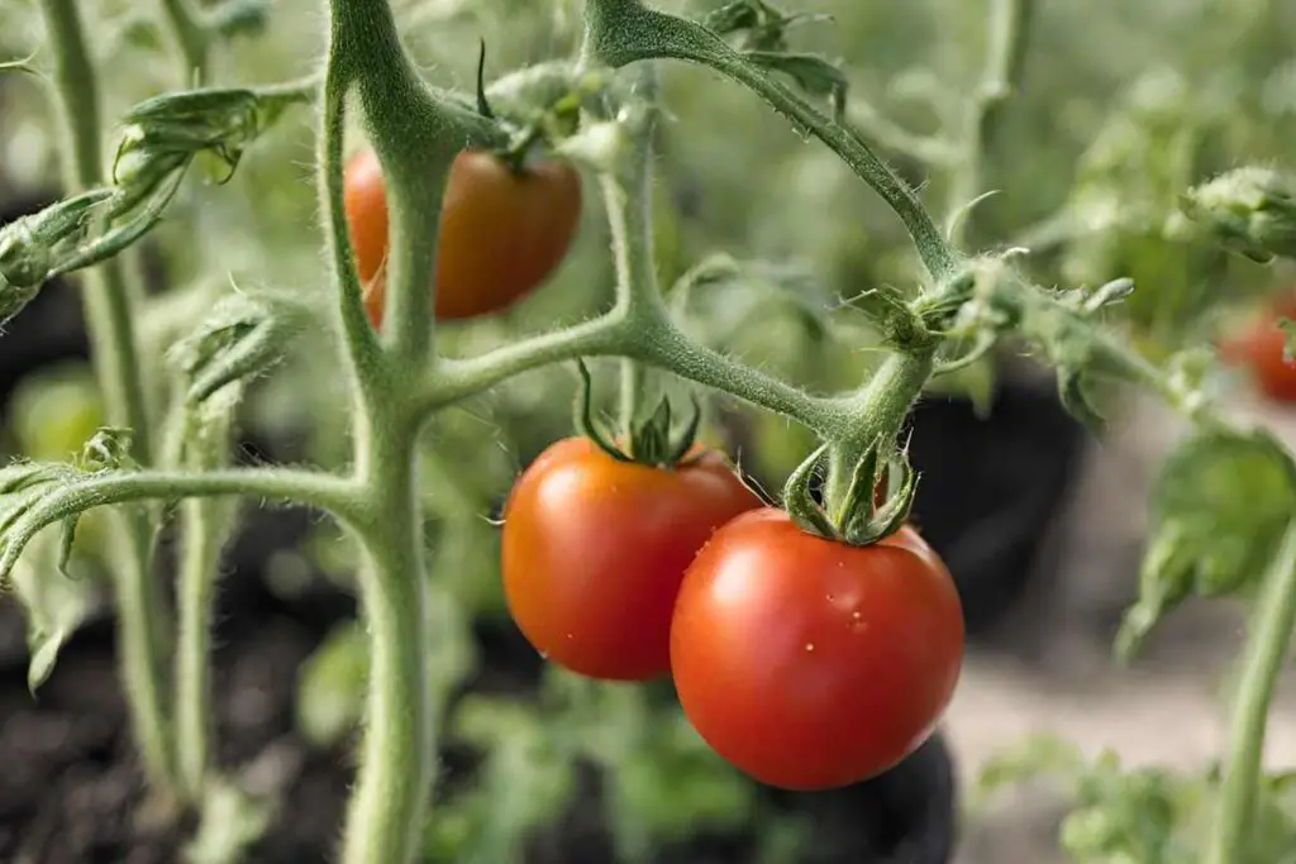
Operator: check: width of the tomato @ (815, 650) < 3.4 centimetres? (Y/N)
Robot: N
Operator: I need the width of the plant stem @ (199, 596). Report lengths in cm. Number only.
Robot: 1.2
Operator: Find which of the tomato @ (815, 650) and the plant stem @ (199, 596) lies farther from the camera.
Robot: plant stem
Operator: What's the z-distance of the black plant pot @ (994, 493) from the camera (cm)? Number only.
Robot: 103.1
